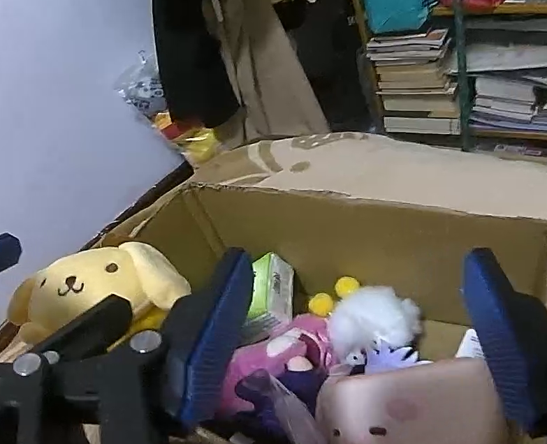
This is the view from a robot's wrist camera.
Question: Which is closest to the camera between the point at (304,220) and the point at (42,237)? Tell me briefly.
Answer: The point at (304,220), by the look of it.

Question: How far is the point at (42,237) located from the point at (456,345)? Tell me briefly.
Answer: About 116.7 cm.

Question: What's the distance from my viewpoint to the point at (263,295)? Tell me briefly.
Answer: Roughly 27.8 cm.

Question: Would you say the point at (238,70) or the point at (68,379) is farther from the camera? Tell me briefly.
Answer: The point at (238,70) is the farther one.

